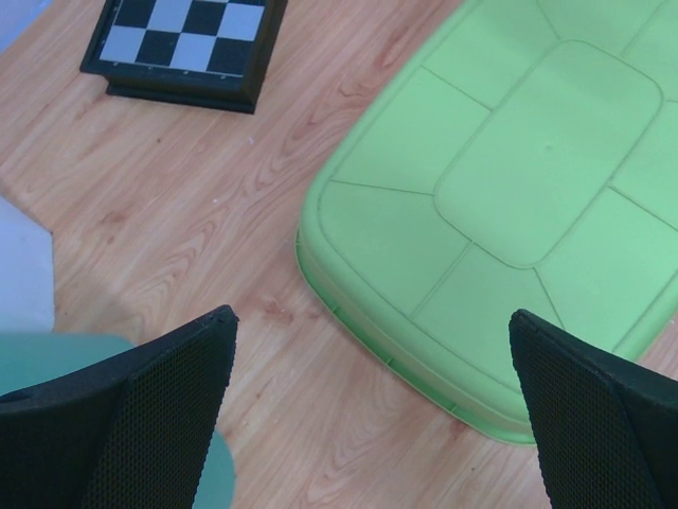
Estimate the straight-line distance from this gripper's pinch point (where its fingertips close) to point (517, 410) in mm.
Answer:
165

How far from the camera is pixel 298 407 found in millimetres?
360

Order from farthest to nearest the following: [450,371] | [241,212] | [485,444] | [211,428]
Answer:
[241,212], [485,444], [450,371], [211,428]

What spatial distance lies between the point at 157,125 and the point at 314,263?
243 mm

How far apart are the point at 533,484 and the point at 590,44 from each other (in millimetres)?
313

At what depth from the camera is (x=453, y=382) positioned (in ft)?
0.91

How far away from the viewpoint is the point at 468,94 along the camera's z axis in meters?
0.31

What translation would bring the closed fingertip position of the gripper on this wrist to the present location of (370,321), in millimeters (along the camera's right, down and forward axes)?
(10, 24, 150)

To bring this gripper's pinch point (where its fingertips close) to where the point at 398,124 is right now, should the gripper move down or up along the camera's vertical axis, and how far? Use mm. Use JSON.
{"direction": "up", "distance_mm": 110}

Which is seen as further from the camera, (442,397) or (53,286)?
(53,286)

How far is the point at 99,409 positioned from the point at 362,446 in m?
0.30

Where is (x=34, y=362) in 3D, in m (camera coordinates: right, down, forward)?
(-0.191, 0.068, 0.299)

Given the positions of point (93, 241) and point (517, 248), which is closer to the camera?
point (517, 248)

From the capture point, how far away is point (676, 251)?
26.0cm

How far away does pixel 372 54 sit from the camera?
1.394 ft

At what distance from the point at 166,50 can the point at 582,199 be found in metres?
0.37

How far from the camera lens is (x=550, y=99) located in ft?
0.98

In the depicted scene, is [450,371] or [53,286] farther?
[53,286]

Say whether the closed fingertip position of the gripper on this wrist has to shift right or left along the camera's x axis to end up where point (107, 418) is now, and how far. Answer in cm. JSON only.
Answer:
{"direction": "left", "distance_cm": 5.0}

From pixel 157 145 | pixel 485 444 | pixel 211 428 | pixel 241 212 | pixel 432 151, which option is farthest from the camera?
pixel 157 145

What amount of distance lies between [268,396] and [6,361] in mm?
171

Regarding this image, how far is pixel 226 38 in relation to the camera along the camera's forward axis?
41.3 centimetres

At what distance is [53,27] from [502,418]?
57.5 centimetres

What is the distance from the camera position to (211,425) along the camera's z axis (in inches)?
5.10

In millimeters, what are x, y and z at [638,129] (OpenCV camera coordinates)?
(195, -81, 282)

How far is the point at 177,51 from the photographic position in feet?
1.38

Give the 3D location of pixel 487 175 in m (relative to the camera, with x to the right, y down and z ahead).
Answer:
(0.098, -0.052, 0.295)
